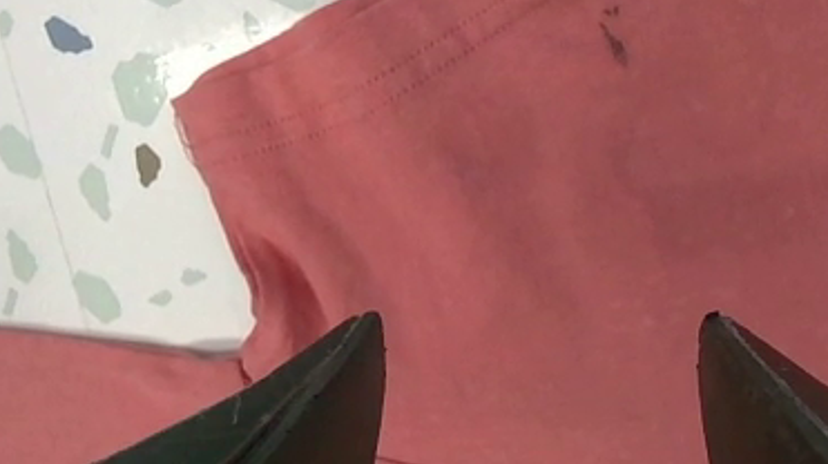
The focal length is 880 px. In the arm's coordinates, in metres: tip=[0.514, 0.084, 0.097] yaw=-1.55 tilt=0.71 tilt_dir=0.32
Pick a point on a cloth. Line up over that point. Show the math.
Cloth: pixel (610, 123)
Going straight down, the gripper lands at: (621, 240)
Gap right in the image ≈ -0.002 m
Gap up in the image ≈ 0.030 m
Image right, in the arm's axes = (cos(yaw), sin(yaw)) = (cos(-1.55), sin(-1.55)) = (0.021, -1.000)
Image up, in the arm's axes = (-sin(yaw), cos(yaw)) = (1.000, 0.021)
Move = gap right * image right + gap up * image up = -0.002 * (0.021, -1.000) + 0.030 * (1.000, 0.021) = (0.030, 0.003) m
Goal = tip + move = (0.514, 0.084) + (0.030, 0.003) = (0.544, 0.087) m
Length of the move = sqrt(0.030^2 + 0.003^2) = 0.030 m
Already lined up (within 0.02 m)? 0.030 >= 0.02, so no
